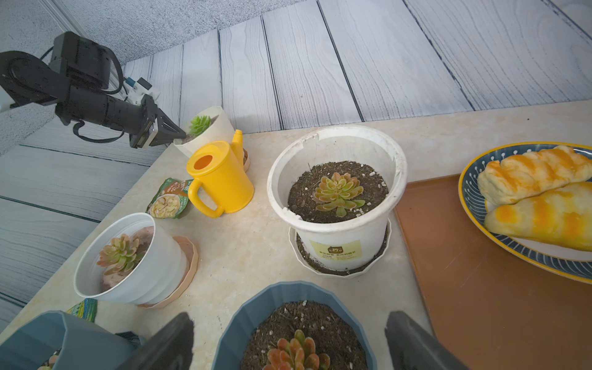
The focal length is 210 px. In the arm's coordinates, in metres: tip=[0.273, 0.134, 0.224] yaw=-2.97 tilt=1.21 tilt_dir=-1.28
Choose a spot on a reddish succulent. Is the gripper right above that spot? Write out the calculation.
Reddish succulent: pixel (298, 352)
Where the gripper would land: (333, 354)
Error right in the image ≈ -0.028 m
Error up in the image ≈ 0.001 m
Image right, in the arm's axes = (cos(yaw), sin(yaw)) = (cos(-2.97), sin(-2.97)) = (-0.985, -0.171)
Image up, in the arm's axes = (-sin(yaw), cos(yaw)) = (0.171, -0.985)
Move = error right × image right + error up × image up = -0.028 × (-0.985, -0.171) + 0.001 × (0.171, -0.985) = (0.028, 0.004) m
Goal = tip + move = (0.273, 0.134) + (0.028, 0.004) = (0.301, 0.138) m
Length of the move = √(0.028² + 0.004²) = 0.028 m
Lined up (within 0.02 m)? 0.028 ≥ 0.02, so no
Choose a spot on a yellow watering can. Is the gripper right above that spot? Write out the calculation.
Yellow watering can: pixel (220, 182)
Where the gripper would land: (333, 354)
Error right in the image ≈ -0.183 m
Error up in the image ≈ 0.253 m
Image right, in the arm's axes = (cos(yaw), sin(yaw)) = (cos(-2.97), sin(-2.97)) = (-0.985, -0.171)
Image up, in the arm's axes = (-sin(yaw), cos(yaw)) = (0.171, -0.985)
Move = error right × image right + error up × image up = -0.183 × (-0.985, -0.171) + 0.253 × (0.171, -0.985) = (0.224, -0.218) m
Goal = tip + move = (0.273, 0.134) + (0.224, -0.218) = (0.497, -0.084) m
Length of the move = √(0.224² + (-0.218)²) = 0.313 m
Lined up (within 0.02 m)? 0.313 ≥ 0.02, so no
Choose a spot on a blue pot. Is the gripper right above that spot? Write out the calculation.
Blue pot: pixel (256, 314)
Where the gripper would land: (333, 354)
Error right in the image ≈ -0.073 m
Error up in the image ≈ 0.032 m
Image right, in the arm's axes = (cos(yaw), sin(yaw)) = (cos(-2.97), sin(-2.97)) = (-0.985, -0.171)
Image up, in the arm's axes = (-sin(yaw), cos(yaw)) = (0.171, -0.985)
Move = error right × image right + error up × image up = -0.073 × (-0.985, -0.171) + 0.032 × (0.171, -0.985) = (0.077, -0.019) m
Goal = tip + move = (0.273, 0.134) + (0.077, -0.019) = (0.350, 0.115) m
Length of the move = √(0.077² + (-0.019)²) = 0.079 m
Lined up (within 0.02 m)? 0.079 ≥ 0.02, so no
